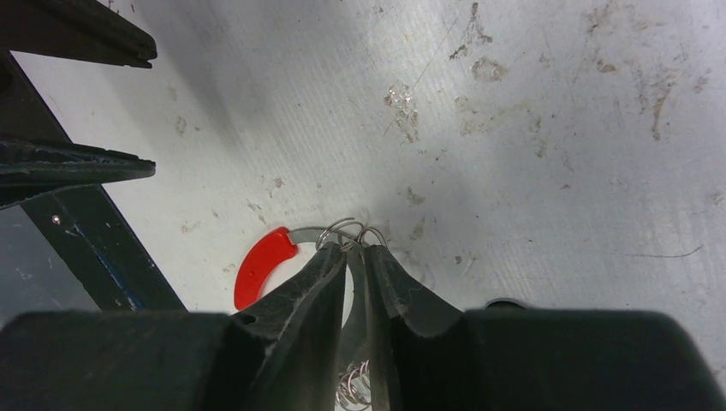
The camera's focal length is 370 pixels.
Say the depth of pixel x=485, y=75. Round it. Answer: 12 cm.
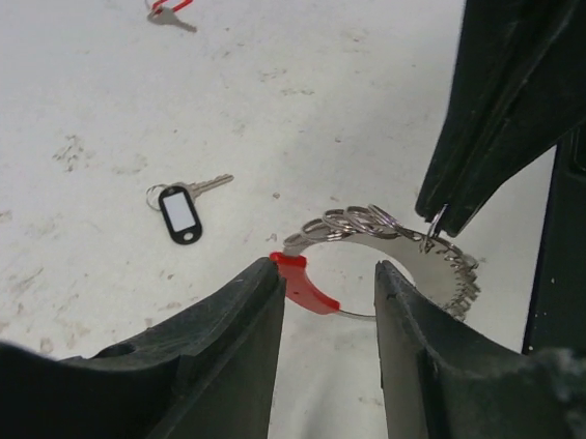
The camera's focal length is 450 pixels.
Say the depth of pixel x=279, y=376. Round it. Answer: 26 cm.
